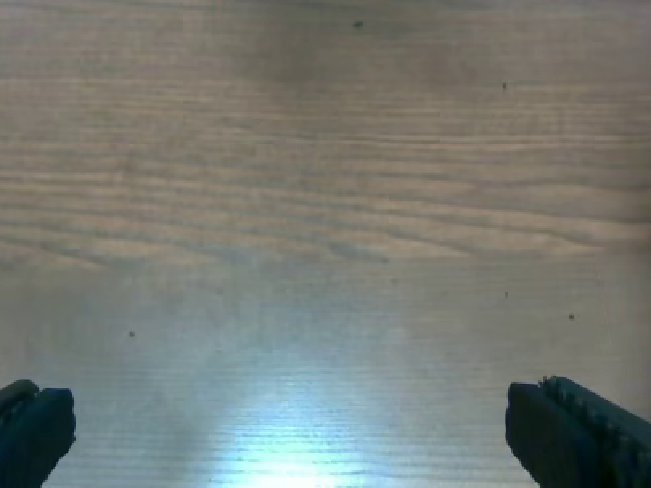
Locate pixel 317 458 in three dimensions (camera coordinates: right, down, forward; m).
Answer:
(-0.007, 0.155, 0.383)

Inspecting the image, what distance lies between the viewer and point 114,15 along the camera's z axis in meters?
0.375

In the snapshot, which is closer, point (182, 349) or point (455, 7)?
point (182, 349)

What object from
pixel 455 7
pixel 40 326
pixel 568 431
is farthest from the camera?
pixel 455 7

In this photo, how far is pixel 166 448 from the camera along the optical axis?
372mm

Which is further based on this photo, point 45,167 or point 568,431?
point 45,167

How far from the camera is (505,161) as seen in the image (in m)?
0.401

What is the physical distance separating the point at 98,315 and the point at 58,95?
165 mm

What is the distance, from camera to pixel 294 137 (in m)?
0.386

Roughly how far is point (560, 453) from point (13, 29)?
0.435 metres

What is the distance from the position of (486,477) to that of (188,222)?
0.287 metres

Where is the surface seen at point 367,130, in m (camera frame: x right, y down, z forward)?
(0.030, -0.085, 0.392)

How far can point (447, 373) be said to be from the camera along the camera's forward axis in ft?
1.291

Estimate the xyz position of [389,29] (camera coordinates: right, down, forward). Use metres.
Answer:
(0.048, -0.163, 0.395)

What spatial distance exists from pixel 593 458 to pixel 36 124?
40.2 cm

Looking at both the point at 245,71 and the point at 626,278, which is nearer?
the point at 245,71

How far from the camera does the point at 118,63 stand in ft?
1.229

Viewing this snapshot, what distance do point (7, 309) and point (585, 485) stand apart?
0.390m

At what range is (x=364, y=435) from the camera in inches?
15.22

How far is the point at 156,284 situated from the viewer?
0.374 metres

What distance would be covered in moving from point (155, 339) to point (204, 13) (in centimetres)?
24.5

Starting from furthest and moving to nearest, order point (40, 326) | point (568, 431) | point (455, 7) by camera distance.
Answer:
point (455, 7)
point (40, 326)
point (568, 431)

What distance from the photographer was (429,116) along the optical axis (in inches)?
15.61
